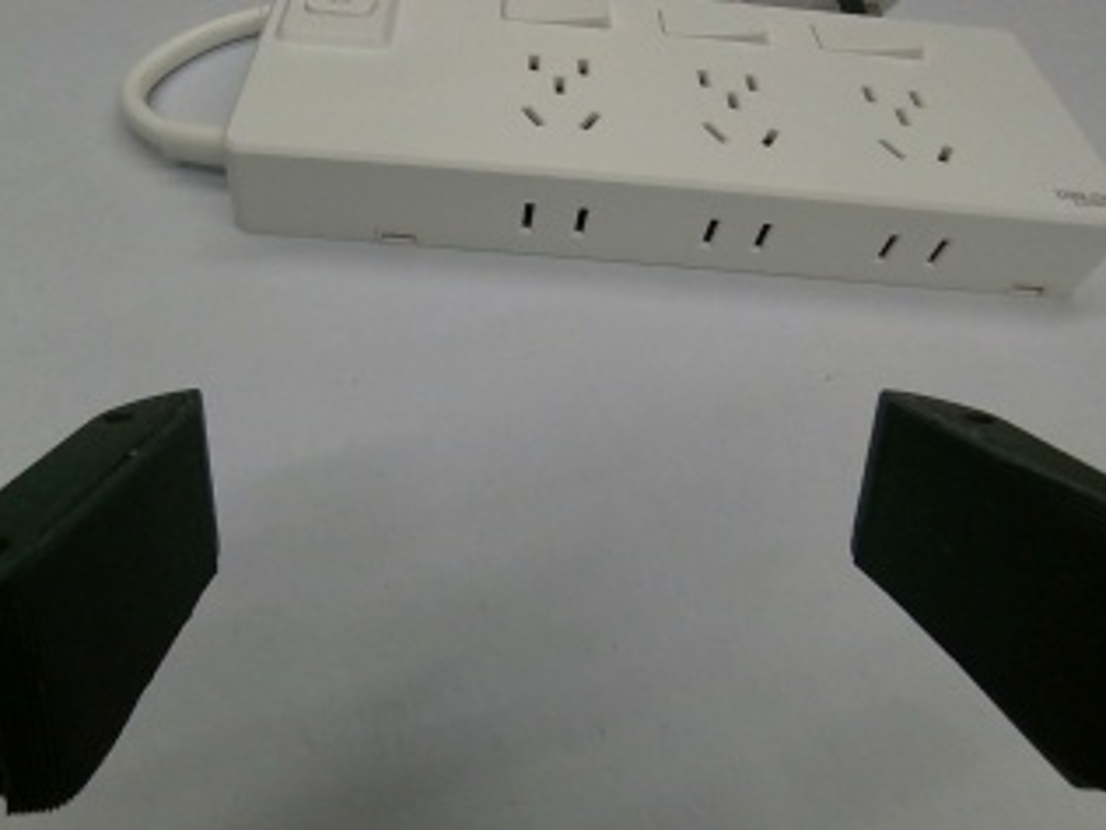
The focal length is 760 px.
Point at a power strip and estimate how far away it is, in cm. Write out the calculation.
Pixel: (684, 131)
Edge pixels: (242, 97), (1104, 167)
Apparent size = √((1104 − 242)² + (167 − 97)²) = 865 px
Real size ≈ 21.0 cm
Depth = focal length × real size / apparent size = 760 × 21.0 / 865 = 18.5 cm
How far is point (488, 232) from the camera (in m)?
0.18
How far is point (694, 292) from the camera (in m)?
0.19
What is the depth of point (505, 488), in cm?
15.1
